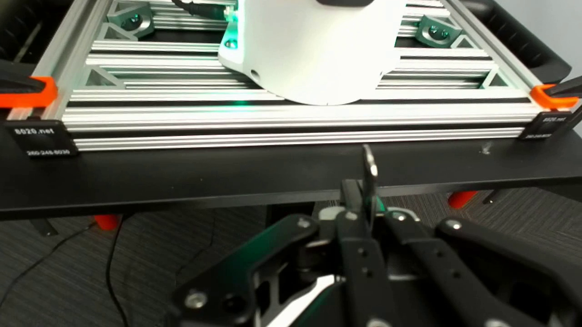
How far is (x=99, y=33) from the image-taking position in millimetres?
341

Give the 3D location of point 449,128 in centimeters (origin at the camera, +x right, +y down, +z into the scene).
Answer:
(15.4, -3.6, 33.0)

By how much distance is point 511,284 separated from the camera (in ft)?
0.33

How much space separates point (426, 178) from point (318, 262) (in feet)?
0.73

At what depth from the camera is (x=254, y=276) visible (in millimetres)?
94

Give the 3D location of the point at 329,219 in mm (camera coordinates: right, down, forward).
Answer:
(14, 22, 134)

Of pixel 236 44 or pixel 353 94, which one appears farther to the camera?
pixel 236 44

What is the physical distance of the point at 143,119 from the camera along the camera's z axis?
0.27 m

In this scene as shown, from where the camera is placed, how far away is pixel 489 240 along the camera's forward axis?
11.1cm

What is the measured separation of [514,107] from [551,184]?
88mm

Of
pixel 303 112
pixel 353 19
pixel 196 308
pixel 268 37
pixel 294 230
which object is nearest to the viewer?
pixel 196 308

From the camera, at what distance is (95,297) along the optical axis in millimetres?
1031

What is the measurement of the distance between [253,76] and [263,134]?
57 millimetres

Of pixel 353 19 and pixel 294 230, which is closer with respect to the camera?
pixel 294 230

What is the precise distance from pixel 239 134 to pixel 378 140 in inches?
5.36

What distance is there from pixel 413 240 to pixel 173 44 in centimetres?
31.4

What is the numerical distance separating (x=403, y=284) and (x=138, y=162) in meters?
0.25

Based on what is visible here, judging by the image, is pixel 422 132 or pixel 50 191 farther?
pixel 422 132

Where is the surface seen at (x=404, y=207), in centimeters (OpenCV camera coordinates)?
(43.6, 16.7, 130.7)

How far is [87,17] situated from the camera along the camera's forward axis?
357mm

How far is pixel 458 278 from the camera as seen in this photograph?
0.09 meters

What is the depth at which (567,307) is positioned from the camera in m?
0.09

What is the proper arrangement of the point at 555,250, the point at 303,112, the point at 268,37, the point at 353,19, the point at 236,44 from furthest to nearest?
the point at 555,250 → the point at 236,44 → the point at 303,112 → the point at 268,37 → the point at 353,19
